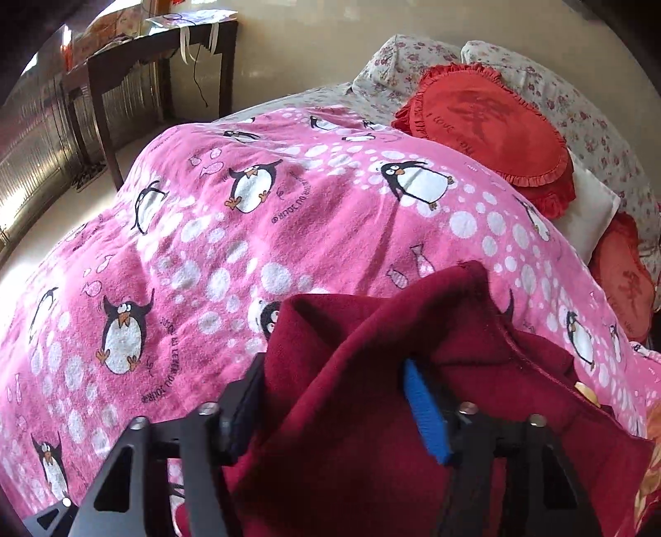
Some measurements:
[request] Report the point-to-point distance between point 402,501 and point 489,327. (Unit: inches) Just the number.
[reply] 3.5
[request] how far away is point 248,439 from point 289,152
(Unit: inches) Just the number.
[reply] 8.9
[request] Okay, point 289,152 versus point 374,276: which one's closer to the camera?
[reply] point 374,276
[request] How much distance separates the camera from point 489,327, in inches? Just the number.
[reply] 4.2
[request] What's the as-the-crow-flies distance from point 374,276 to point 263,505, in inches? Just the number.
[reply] 4.8
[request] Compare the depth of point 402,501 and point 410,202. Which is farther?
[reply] point 410,202
